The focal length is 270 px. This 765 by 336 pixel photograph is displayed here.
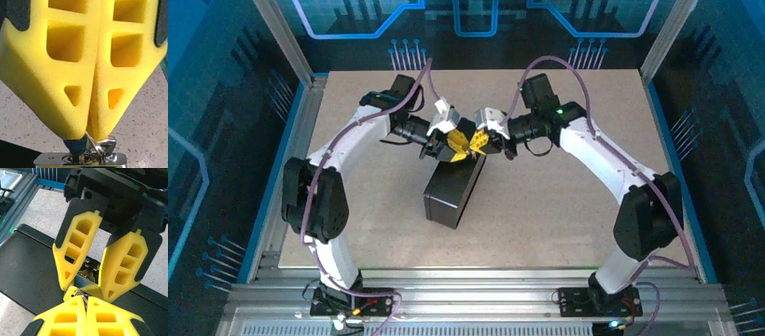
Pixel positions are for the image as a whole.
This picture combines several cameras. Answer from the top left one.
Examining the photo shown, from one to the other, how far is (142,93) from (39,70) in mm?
371

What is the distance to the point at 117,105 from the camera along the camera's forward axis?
0.272 feet

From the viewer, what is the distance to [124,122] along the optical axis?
15.13 inches

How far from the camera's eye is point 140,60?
84mm

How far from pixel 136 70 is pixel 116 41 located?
11 mm

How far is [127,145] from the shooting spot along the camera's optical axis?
0.36 m

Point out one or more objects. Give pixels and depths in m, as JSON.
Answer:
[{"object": "key", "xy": [76, 145], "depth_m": 0.087}]

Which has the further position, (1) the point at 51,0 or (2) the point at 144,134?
(2) the point at 144,134

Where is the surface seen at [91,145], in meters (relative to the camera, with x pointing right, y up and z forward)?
(0.002, -0.020, 0.087)

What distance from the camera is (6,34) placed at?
0.216 ft

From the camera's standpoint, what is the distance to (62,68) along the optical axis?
0.240ft

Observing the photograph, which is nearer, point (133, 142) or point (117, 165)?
point (117, 165)

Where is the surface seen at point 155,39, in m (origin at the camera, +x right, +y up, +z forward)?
(0.022, 0.013, 0.085)

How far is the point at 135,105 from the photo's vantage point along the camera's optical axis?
0.41m

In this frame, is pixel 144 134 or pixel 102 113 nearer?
pixel 102 113

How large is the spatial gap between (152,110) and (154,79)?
0.07 m

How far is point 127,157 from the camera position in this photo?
0.35 m

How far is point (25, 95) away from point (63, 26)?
0.081 ft
